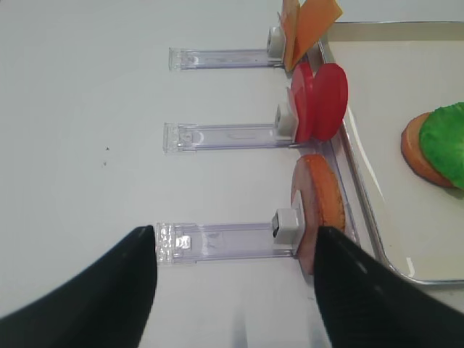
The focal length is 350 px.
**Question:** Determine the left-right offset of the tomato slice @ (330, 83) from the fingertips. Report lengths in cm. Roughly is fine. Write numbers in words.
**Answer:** Right: ten centimetres.

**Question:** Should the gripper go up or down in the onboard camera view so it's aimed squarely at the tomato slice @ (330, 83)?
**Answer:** Up.

